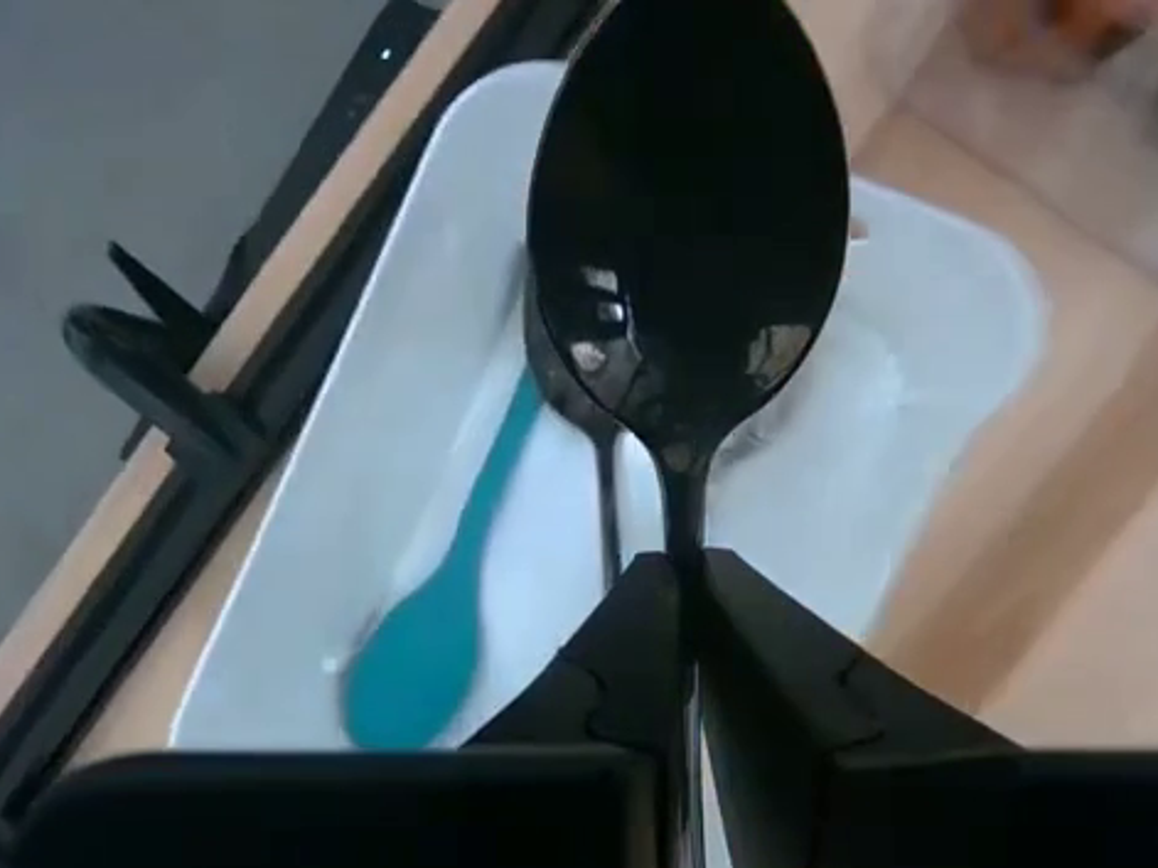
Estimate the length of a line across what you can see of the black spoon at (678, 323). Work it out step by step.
Physical size ≈ 3.5 cm
Endpoints: (547, 323), (822, 323)
Size in the image = 822 - 547 = 275 px
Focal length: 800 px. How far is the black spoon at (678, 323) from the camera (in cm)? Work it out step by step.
Depth = focal length × physical size / size in the image = 800 × 3.5 / 275 = 10.2 cm
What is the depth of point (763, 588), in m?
0.093
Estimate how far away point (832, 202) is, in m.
0.097
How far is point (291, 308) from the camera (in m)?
0.269
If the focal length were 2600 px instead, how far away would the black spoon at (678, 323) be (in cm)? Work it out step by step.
Depth = focal length × physical size / size in the image = 2600 × 3.5 / 275 = 33.1 cm
